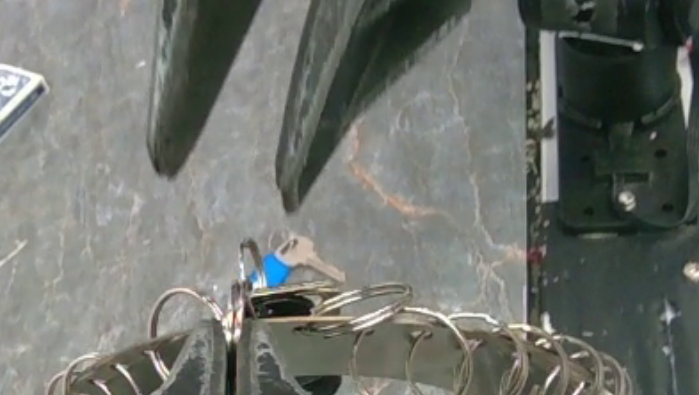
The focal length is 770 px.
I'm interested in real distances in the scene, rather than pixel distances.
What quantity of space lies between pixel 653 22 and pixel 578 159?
0.101m

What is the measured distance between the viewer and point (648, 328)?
16.15 inches

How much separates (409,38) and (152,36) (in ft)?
1.865

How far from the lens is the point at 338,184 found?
0.530 meters

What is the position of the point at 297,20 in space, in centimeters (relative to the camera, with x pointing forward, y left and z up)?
(66.3, 4.6, 14.9)

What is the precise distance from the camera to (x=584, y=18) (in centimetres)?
41.0

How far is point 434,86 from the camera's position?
22.35 inches

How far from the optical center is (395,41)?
18.4 centimetres

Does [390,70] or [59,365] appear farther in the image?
[59,365]

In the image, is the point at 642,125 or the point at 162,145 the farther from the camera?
the point at 642,125

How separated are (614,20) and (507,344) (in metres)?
0.293

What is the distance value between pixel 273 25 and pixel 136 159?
0.169 m

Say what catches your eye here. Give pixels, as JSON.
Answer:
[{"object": "blue-headed key", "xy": [274, 269]}]

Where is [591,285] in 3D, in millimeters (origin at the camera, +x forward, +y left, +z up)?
(435, -128, -48)

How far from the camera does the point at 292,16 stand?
667mm

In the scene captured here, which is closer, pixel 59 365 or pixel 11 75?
pixel 59 365

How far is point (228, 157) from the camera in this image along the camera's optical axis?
573 millimetres

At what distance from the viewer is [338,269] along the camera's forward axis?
1.582 feet
